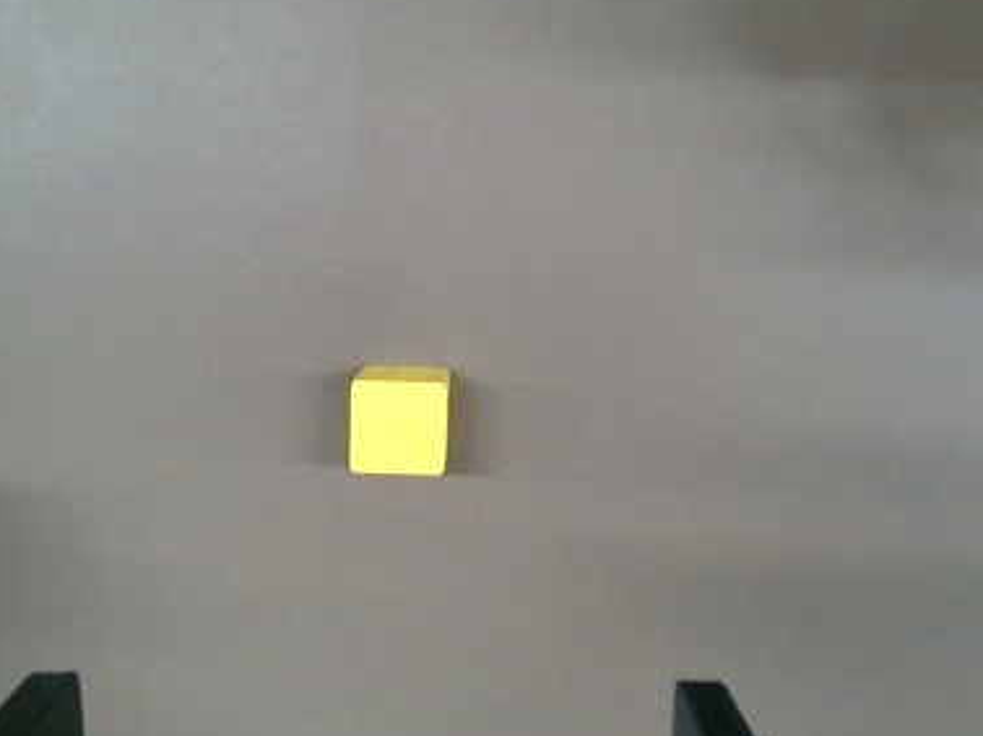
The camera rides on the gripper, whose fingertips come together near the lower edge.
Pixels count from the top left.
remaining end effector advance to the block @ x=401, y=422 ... 35 centimeters.
